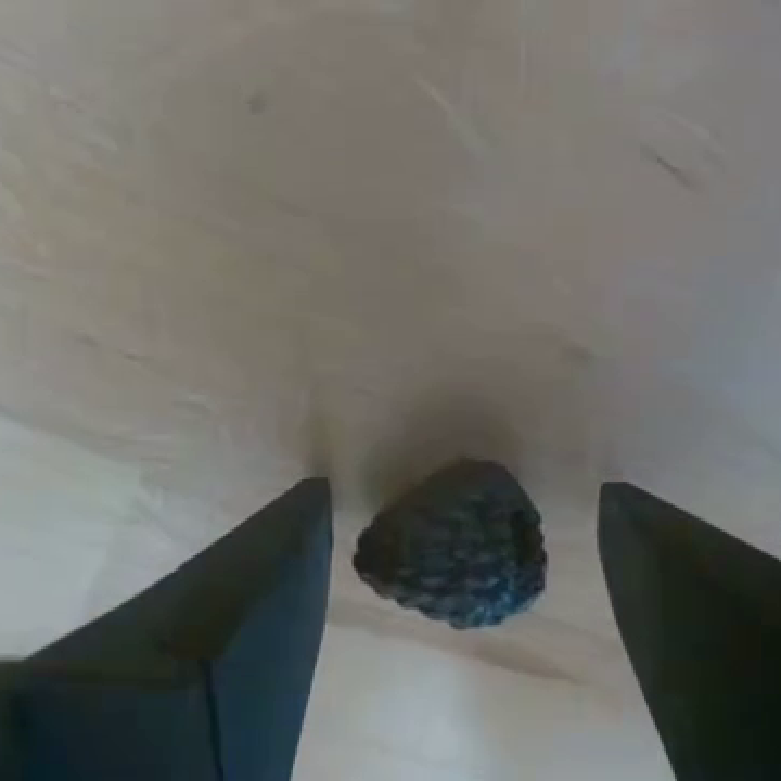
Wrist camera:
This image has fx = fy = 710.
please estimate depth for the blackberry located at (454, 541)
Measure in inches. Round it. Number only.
4
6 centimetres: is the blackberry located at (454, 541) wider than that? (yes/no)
no
